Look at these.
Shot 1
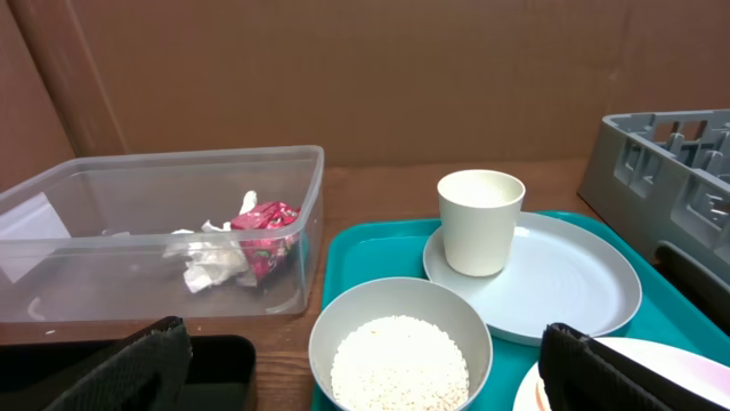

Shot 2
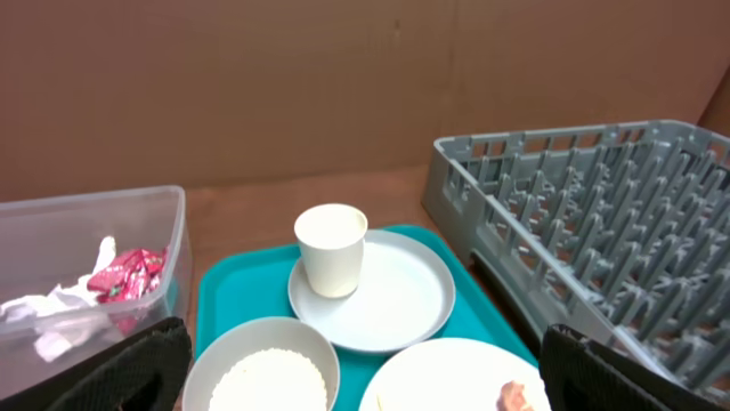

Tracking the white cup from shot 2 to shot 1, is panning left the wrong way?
yes
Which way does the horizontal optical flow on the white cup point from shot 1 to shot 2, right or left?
left
